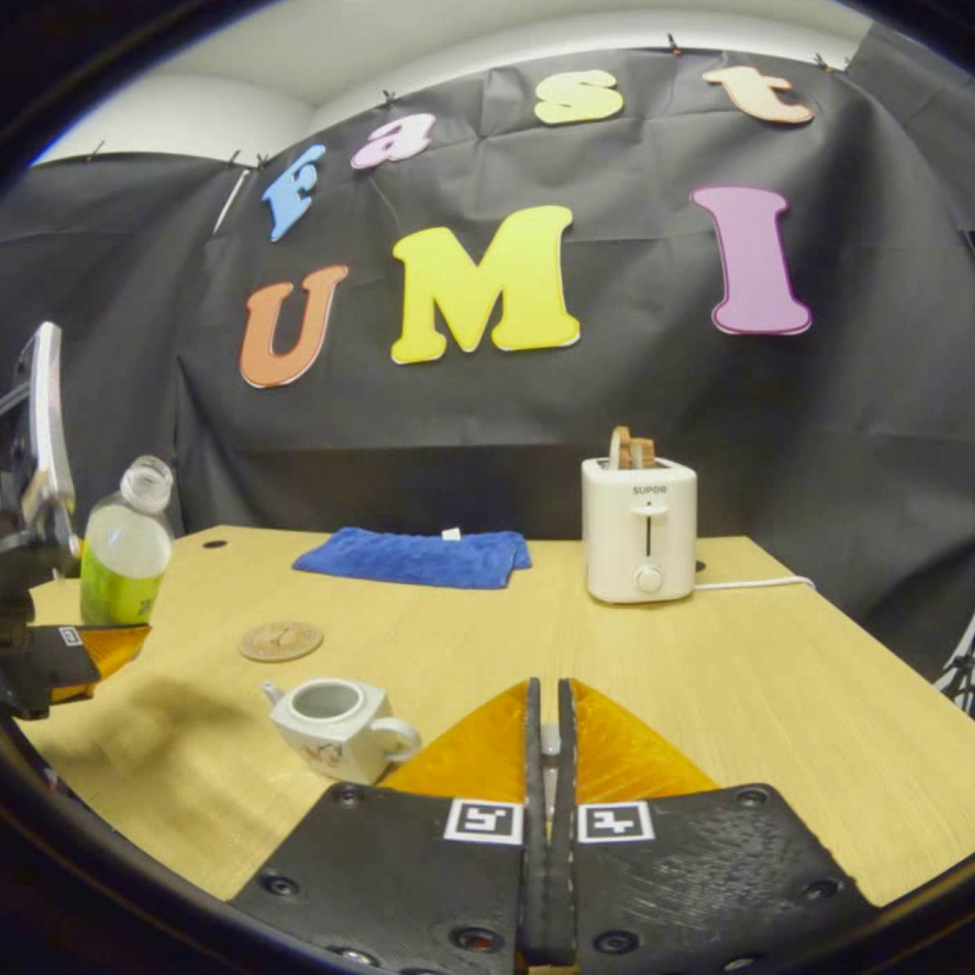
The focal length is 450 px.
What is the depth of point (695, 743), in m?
0.251
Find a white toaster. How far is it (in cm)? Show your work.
Pixel: (641, 500)
Edges: (583, 530), (695, 530)
Apparent size = 695 - 583 = 112 px
True size: about 12.8 cm
Depth = focal length * true size / apparent size = 450 * 12.8 / 112 = 51.4 cm
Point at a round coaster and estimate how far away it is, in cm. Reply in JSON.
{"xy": [279, 641], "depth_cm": 38.1}
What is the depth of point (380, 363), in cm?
82.1
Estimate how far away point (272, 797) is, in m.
0.175
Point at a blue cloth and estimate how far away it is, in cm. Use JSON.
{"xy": [470, 562], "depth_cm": 64.6}
